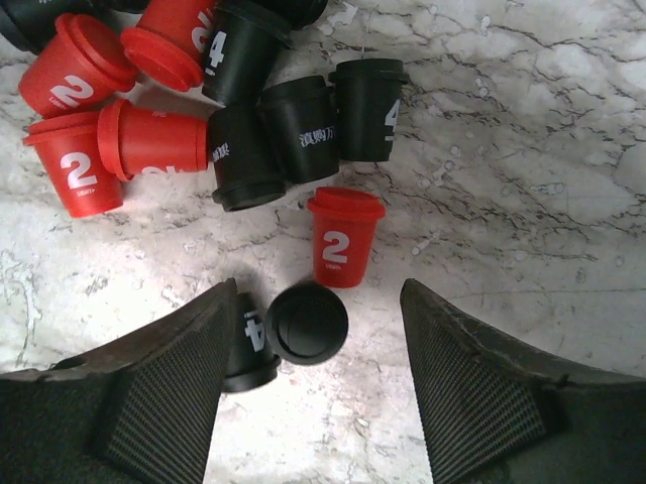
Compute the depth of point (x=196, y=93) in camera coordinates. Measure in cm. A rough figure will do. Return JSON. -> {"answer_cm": 20}
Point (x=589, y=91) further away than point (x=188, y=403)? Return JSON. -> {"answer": true}
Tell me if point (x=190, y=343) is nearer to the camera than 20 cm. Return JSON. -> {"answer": true}
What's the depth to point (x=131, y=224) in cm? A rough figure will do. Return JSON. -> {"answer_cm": 20}
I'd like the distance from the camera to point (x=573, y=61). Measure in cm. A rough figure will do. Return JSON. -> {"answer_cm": 20}
